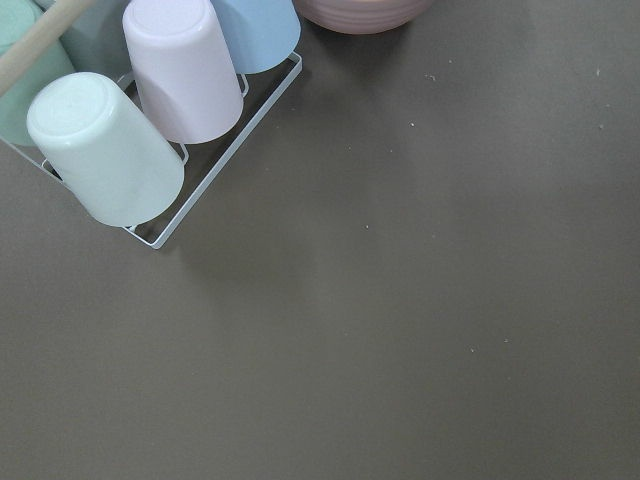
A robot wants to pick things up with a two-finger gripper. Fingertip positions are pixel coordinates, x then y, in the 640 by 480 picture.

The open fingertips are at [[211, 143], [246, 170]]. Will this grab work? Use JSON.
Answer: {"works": true}

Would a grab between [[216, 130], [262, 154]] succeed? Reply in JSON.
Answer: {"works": true}

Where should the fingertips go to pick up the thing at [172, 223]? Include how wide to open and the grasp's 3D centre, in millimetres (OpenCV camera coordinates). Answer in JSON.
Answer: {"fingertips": [[221, 144], [242, 160]], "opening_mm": 26, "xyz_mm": [-82, -84, 433]}

